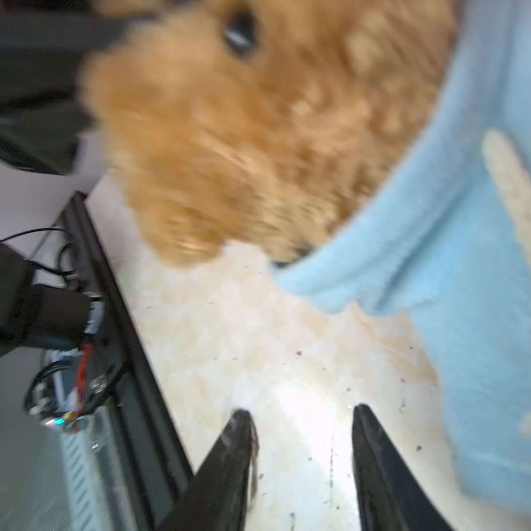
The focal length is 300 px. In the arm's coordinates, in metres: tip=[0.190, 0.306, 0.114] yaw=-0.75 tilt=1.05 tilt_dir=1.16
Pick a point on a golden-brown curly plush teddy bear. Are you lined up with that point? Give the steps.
Golden-brown curly plush teddy bear: pixel (263, 107)
Going straight down, the gripper lands at: (385, 420)
Gap right in the picture ≈ 0.023 m (measured parallel to the ground, though from here the point appears left of the landing spot)
Gap up in the picture ≈ 0.064 m
Picture right, in the arm's axes = (cos(yaw), sin(yaw)) = (cos(-0.75), sin(-0.75)) = (0.732, -0.682)
Picture up, in the arm's axes = (-sin(yaw), cos(yaw)) = (0.682, 0.732)
Move = gap right × picture right + gap up × picture up = 0.023 × (0.732, -0.682) + 0.064 × (0.682, 0.732) = (0.060, 0.031) m
Target = tip + move = (0.190, 0.306) + (0.060, 0.031) = (0.250, 0.337) m
Length of the move = √(0.060² + 0.031²) = 0.068 m
Lined up (within 0.02 m)? 0.068 ≥ 0.02, so no
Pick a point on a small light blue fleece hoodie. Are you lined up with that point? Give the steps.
Small light blue fleece hoodie: pixel (428, 255)
Going straight down, the gripper lands at: (385, 420)
Gap right in the picture ≈ 0.049 m
Gap up in the picture ≈ 0.039 m
Picture right, in the arm's axes = (cos(yaw), sin(yaw)) = (cos(-0.75), sin(-0.75)) = (0.732, -0.682)
Picture up, in the arm's axes = (-sin(yaw), cos(yaw)) = (0.682, 0.732)
Move = gap right × picture right + gap up × picture up = 0.049 × (0.732, -0.682) + 0.039 × (0.682, 0.732) = (0.062, -0.005) m
Target = tip + move = (0.190, 0.306) + (0.062, -0.005) = (0.252, 0.301) m
Length of the move = √(0.062² + (-0.005)²) = 0.062 m
Lined up (within 0.02 m)? 0.062 ≥ 0.02, so no
